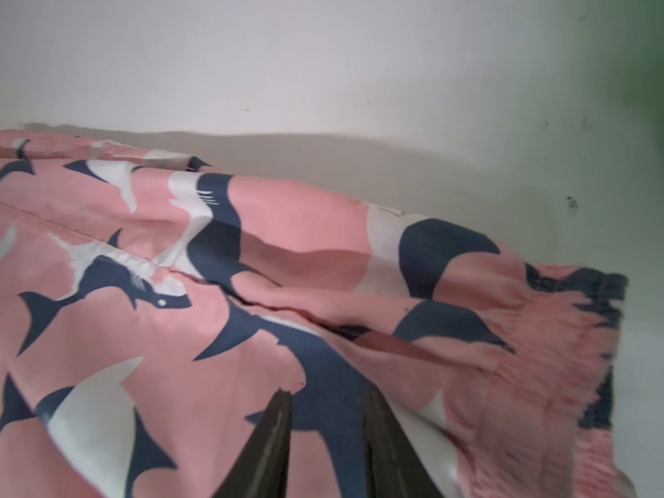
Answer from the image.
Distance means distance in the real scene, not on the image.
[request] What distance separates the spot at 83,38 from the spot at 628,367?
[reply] 439 millimetres
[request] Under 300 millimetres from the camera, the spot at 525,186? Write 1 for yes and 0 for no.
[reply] 1
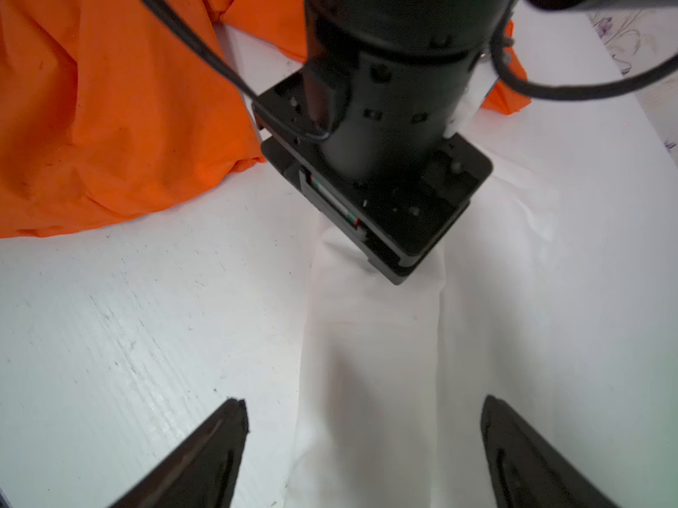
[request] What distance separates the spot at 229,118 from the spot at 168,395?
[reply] 189 millimetres
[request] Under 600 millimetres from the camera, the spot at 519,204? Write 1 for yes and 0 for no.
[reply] 1
